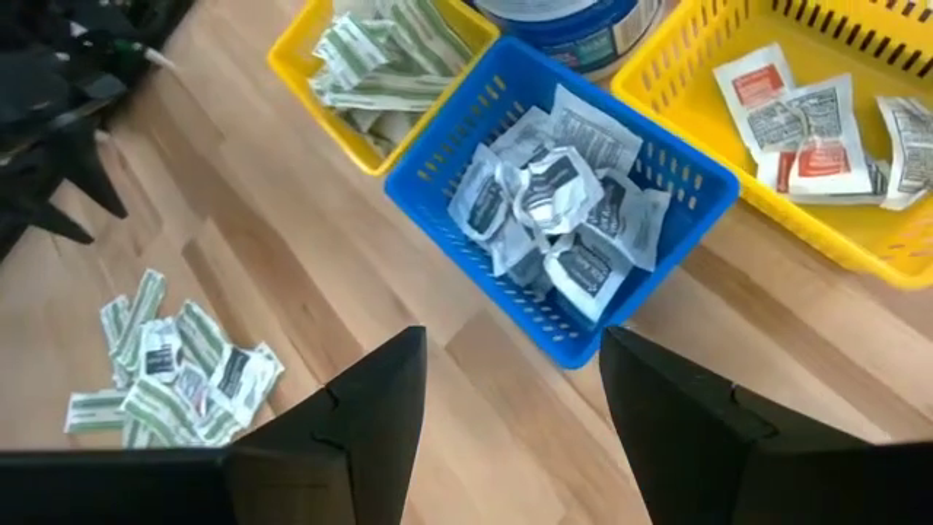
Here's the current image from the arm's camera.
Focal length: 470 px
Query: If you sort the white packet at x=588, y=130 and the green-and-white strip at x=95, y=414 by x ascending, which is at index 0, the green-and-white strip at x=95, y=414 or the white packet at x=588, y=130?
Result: The green-and-white strip.
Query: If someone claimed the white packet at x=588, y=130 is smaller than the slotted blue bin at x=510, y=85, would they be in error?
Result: No.
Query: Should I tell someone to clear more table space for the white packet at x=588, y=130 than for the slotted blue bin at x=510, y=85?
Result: No.
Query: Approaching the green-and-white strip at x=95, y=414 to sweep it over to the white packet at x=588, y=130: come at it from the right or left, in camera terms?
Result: Left.
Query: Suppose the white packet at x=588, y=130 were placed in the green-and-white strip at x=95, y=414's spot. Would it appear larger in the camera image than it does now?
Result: No.
